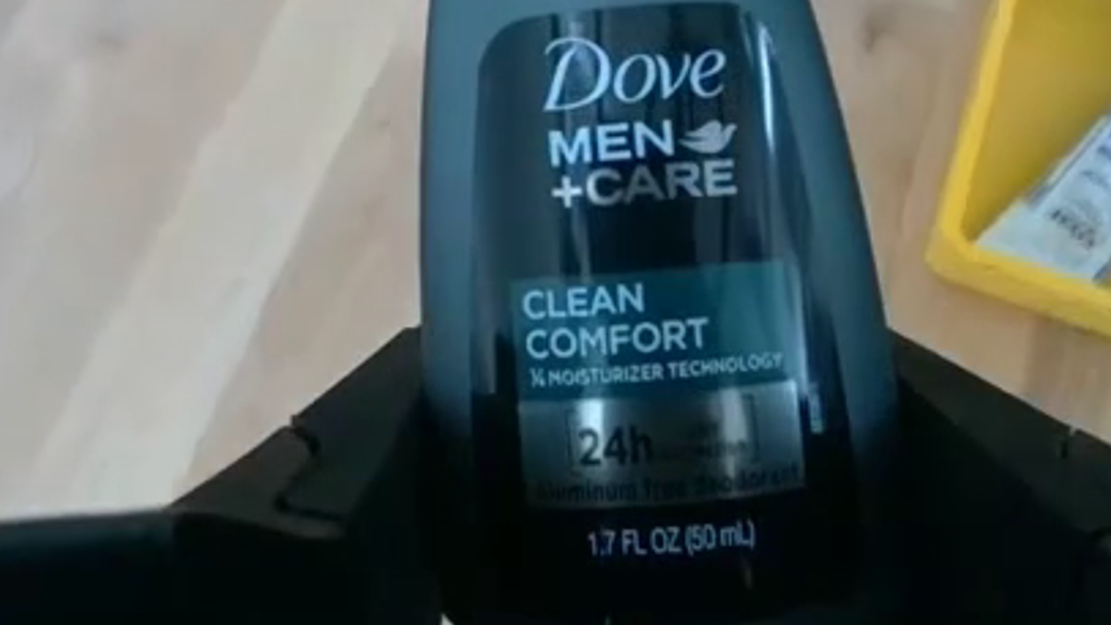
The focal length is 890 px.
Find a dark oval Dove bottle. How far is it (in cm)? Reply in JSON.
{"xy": [659, 364], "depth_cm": 7.3}
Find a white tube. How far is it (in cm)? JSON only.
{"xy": [1065, 225], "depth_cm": 27.4}
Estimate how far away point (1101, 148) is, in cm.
27.5
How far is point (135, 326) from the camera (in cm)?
28.7
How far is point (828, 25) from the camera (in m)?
0.317
